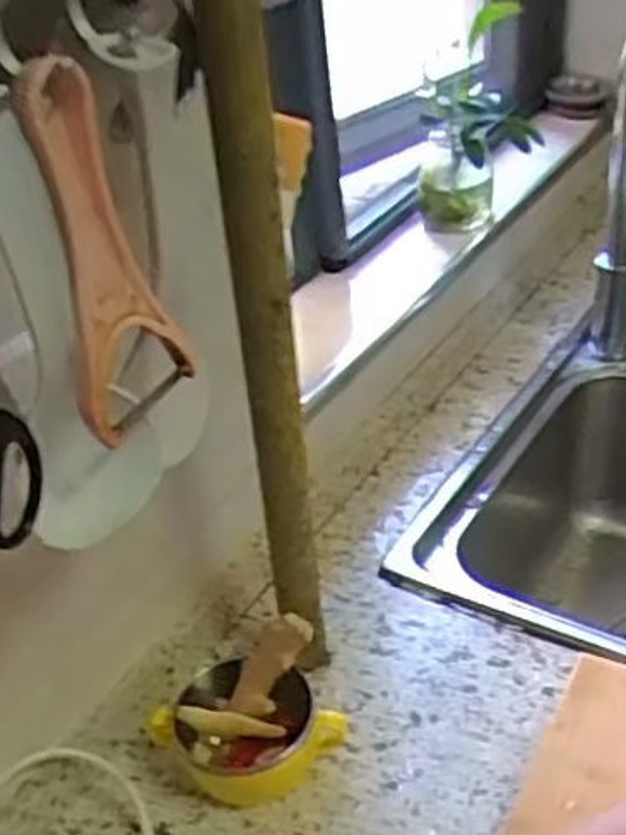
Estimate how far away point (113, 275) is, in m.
0.378
